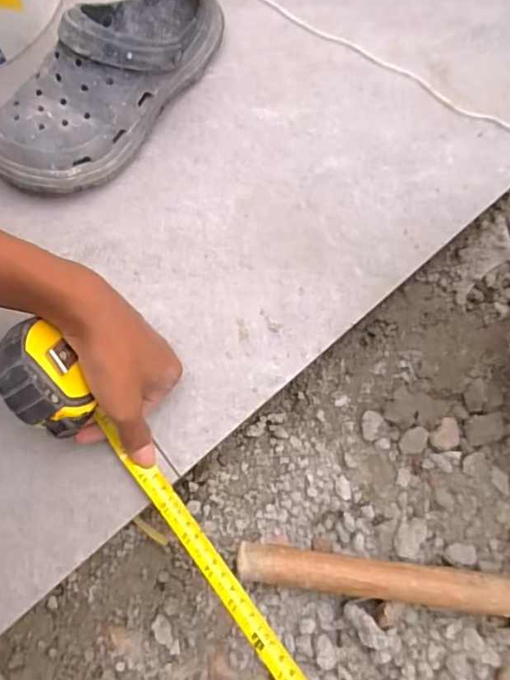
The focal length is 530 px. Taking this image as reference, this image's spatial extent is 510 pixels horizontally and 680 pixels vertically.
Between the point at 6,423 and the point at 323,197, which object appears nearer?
the point at 6,423

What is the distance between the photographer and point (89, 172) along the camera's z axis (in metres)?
0.409

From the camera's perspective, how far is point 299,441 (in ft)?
1.517

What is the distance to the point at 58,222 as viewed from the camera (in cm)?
42.6

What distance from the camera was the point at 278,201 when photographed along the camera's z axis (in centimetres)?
44.7

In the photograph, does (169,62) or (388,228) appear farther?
(388,228)

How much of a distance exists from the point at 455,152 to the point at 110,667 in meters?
0.491

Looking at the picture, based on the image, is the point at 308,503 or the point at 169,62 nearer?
the point at 169,62

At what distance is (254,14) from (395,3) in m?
0.138

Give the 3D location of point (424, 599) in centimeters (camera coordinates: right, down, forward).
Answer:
(11.3, 17.2, 42.6)

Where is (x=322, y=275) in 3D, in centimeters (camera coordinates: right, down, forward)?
(5.3, -5.6, 43.7)

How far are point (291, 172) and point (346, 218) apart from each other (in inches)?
2.43

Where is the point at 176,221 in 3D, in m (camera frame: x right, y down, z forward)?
(-0.068, -0.105, 0.440)

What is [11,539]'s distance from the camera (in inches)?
15.35

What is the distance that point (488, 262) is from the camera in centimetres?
50.3

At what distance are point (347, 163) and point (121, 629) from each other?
0.410 meters

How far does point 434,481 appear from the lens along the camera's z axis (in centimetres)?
46.8

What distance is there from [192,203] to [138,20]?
0.600ft

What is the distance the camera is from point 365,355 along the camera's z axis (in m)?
0.475

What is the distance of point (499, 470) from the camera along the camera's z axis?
478 mm

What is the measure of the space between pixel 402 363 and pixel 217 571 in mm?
218
